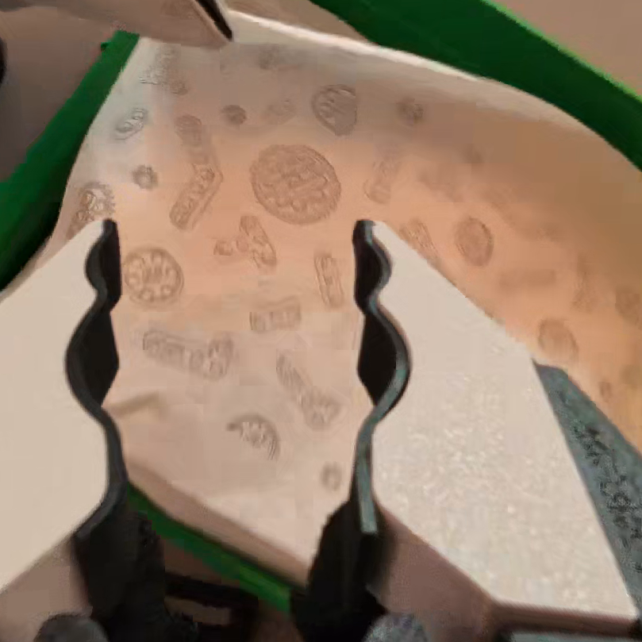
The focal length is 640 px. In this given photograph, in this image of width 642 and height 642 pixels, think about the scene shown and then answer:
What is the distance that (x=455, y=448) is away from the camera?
82 mm

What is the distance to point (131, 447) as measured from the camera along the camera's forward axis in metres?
0.178

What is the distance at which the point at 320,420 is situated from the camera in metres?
0.204

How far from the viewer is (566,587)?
68 mm

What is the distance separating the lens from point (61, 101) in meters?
0.289

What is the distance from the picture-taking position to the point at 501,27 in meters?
0.240

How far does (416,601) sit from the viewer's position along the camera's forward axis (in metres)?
0.072

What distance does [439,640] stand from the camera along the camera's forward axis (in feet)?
0.233

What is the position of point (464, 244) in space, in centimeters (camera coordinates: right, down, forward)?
(5.4, -3.1, 25.8)

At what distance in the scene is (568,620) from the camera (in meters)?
0.066

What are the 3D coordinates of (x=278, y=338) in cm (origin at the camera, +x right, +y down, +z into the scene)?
(-1.6, 0.5, 20.6)
